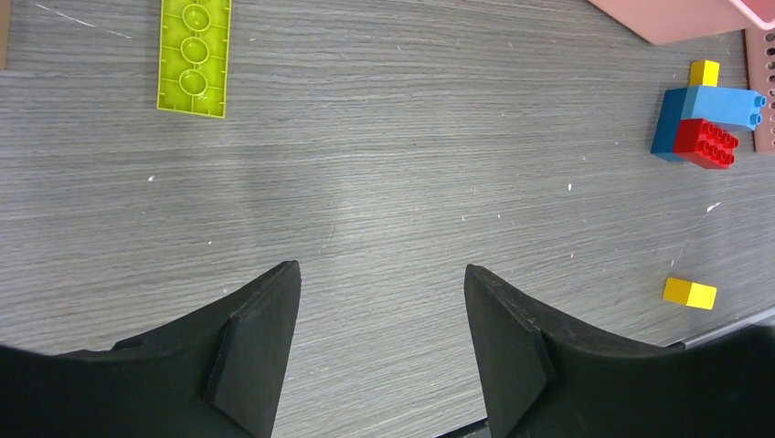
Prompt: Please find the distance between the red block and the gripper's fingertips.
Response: approx. 36.2 centimetres

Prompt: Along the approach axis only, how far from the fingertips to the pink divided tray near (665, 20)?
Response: approx. 24.5 centimetres

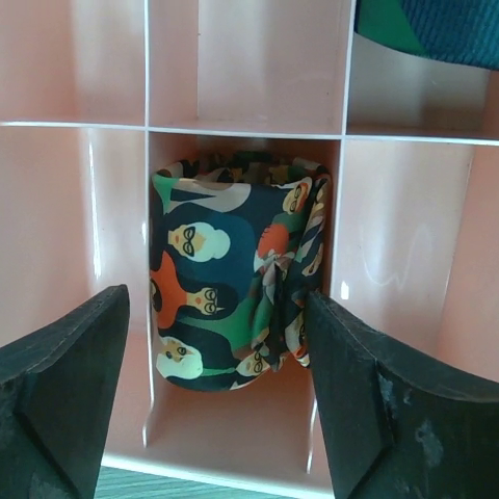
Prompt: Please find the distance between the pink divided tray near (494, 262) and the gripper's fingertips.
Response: approx. 9.7 centimetres

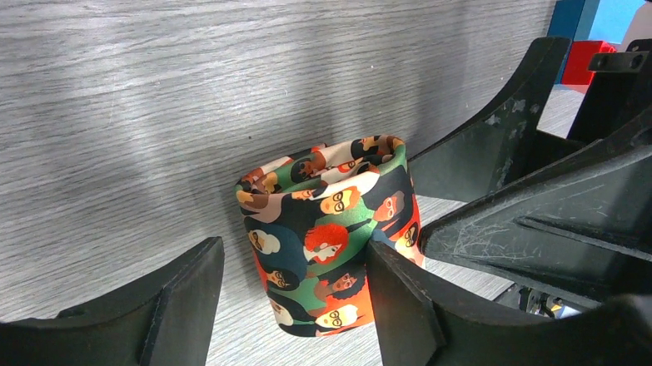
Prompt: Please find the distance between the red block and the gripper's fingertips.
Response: approx. 27.5 centimetres

